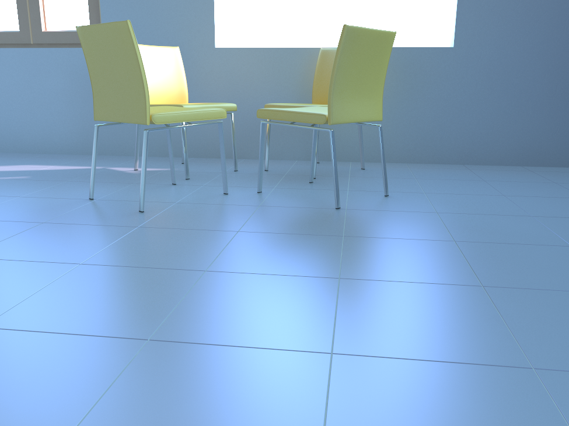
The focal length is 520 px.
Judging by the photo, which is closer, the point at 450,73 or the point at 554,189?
the point at 554,189

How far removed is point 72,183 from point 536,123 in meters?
2.69

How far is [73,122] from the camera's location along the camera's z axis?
3570 millimetres

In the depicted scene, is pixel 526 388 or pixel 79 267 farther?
pixel 79 267

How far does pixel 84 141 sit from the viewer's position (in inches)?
141

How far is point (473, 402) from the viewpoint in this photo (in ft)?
2.64

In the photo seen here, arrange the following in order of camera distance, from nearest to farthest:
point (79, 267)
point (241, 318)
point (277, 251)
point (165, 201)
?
point (241, 318) < point (79, 267) < point (277, 251) < point (165, 201)

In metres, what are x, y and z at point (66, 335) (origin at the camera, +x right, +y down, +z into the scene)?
(-0.43, 0.24, 1.01)

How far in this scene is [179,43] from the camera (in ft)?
11.0

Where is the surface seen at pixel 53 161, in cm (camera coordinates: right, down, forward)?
(-148, -33, 332)

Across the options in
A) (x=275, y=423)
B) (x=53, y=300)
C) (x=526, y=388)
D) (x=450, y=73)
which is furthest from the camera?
(x=450, y=73)

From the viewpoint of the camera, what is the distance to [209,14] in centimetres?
328

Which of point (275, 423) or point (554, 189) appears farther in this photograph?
point (554, 189)

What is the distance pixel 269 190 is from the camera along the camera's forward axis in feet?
8.00

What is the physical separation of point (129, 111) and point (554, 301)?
1567mm

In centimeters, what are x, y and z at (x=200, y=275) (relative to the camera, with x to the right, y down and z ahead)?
(-22, 16, 133)

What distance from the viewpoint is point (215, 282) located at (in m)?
1.29

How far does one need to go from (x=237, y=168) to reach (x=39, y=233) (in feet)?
4.64

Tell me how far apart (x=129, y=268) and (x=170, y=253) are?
0.16 meters

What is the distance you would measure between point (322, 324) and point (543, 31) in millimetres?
2767

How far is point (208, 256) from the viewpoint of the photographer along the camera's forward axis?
1490 millimetres

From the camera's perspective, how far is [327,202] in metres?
2.19

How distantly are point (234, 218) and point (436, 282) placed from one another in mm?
848
